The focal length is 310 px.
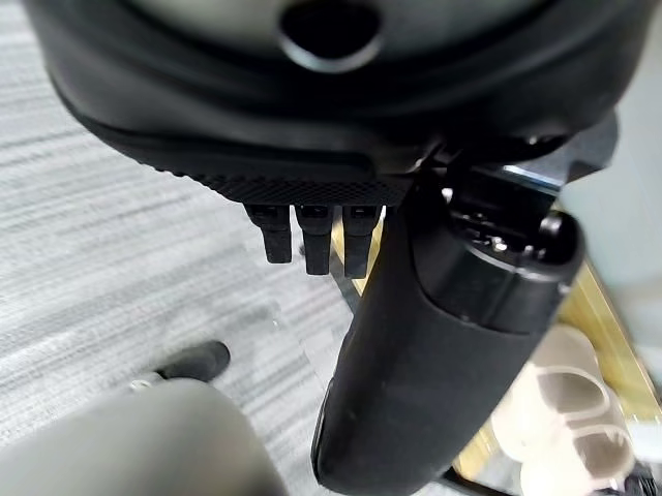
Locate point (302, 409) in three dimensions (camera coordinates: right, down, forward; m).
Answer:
(-0.084, 0.283, 0.593)

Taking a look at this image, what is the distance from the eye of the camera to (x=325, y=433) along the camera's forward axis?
3.70 inches

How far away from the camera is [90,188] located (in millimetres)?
516

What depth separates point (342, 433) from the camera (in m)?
0.085

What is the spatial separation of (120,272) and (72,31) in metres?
0.581

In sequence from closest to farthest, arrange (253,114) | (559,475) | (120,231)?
(253,114)
(559,475)
(120,231)

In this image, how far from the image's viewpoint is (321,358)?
63.0 cm

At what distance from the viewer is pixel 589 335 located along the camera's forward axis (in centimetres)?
47.0

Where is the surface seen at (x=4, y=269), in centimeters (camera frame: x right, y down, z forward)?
(-50.9, 1.2, 45.6)

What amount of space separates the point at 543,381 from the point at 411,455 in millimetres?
428

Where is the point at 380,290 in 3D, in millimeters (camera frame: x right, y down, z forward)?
(7, 6, 66)

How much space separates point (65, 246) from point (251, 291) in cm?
29.4

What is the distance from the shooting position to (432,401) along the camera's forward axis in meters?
0.069

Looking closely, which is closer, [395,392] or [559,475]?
[395,392]

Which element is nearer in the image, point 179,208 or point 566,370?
point 566,370

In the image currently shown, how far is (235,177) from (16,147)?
2.190 feet

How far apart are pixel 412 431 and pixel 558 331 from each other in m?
0.495

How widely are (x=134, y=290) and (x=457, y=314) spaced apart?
0.592 m

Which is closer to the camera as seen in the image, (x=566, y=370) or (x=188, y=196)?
(x=566, y=370)

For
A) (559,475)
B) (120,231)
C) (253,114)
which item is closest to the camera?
(253,114)

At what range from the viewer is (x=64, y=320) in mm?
476

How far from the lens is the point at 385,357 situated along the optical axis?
6.7cm

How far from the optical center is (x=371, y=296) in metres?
0.069
